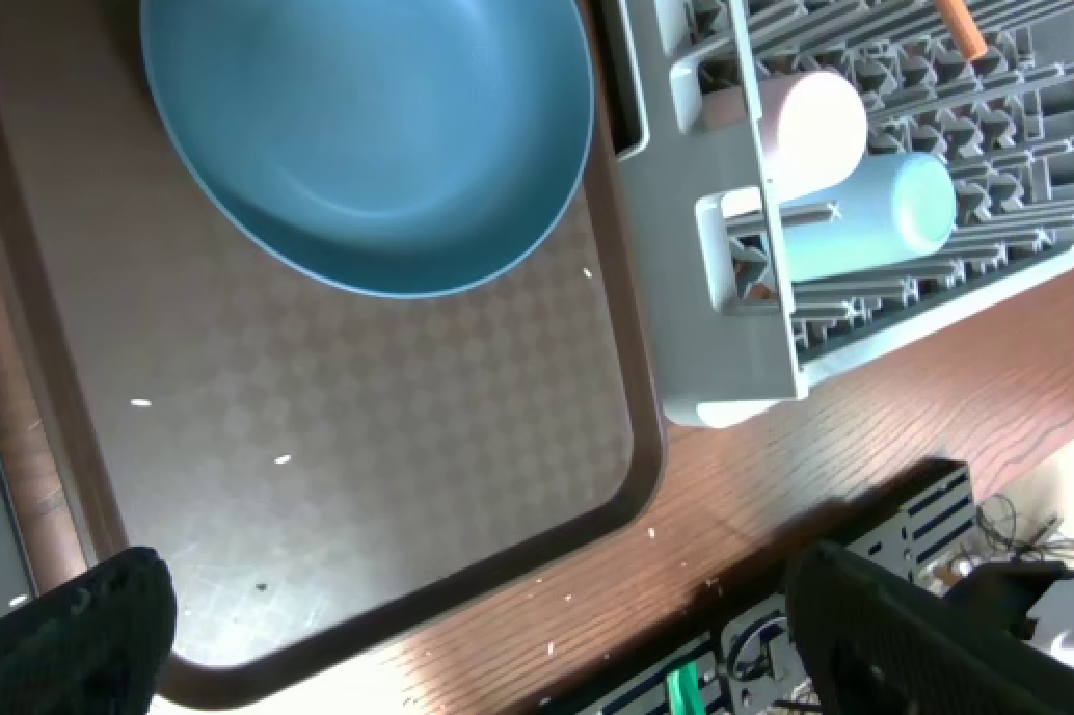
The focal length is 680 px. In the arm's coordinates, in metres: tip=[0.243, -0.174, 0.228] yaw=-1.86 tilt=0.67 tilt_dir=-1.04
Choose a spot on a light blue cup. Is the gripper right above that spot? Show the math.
Light blue cup: at (892, 227)
Where the gripper would land: (223, 420)
Error right in the picture ≈ 0.315 m
Error up in the picture ≈ 0.100 m
Picture right, in the arm's axes = (cos(yaw), sin(yaw)) = (cos(-1.86), sin(-1.86)) = (-0.285, -0.958)
Picture up, in the arm's axes = (-sin(yaw), cos(yaw)) = (0.958, -0.285)
Move = error right × picture right + error up × picture up = 0.315 × (-0.285, -0.958) + 0.100 × (0.958, -0.285) = (0.006, -0.330) m
Target = tip + move = (0.243, -0.174) + (0.006, -0.330) = (0.249, -0.504) m
Distance to move = √(0.006² + (-0.330)²) = 0.330 m
Lined up (within 0.02 m)? 0.330 ≥ 0.02, so no
